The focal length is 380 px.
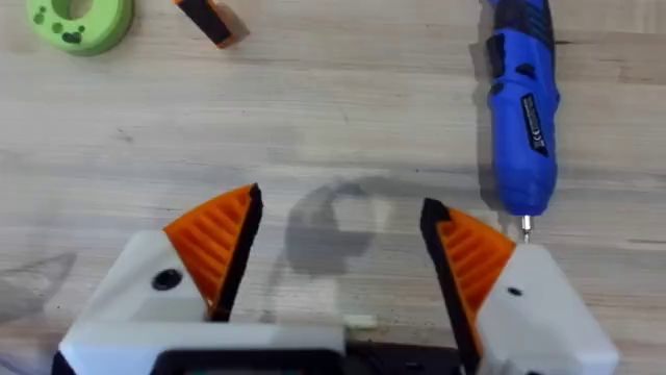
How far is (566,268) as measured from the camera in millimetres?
334

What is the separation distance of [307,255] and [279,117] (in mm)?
128

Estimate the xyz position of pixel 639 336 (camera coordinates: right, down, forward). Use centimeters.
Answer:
(26.3, 13.5, 33.1)

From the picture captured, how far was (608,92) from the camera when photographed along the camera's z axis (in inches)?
13.21

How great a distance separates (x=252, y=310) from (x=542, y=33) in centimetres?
33.8

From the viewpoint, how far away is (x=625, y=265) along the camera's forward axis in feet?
1.09

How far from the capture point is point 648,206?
1.091 ft

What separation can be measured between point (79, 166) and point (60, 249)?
79 mm

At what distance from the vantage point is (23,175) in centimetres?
35.4

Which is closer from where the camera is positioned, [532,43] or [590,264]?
[532,43]

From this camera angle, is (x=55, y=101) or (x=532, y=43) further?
(x=55, y=101)

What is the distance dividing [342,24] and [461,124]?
5.51 inches

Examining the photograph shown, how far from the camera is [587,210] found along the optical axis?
33.4 cm

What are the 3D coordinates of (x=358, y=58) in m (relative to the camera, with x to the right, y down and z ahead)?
(0.019, -0.111, 0.344)

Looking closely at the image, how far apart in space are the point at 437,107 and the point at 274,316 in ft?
0.78

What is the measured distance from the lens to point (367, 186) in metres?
0.34

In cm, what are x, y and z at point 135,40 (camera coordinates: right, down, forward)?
(-18.7, -13.1, 35.2)

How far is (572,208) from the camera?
0.34 m

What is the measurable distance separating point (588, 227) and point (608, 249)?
0.03 m

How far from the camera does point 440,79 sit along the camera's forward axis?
0.34 metres

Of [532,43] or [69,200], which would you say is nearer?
[532,43]
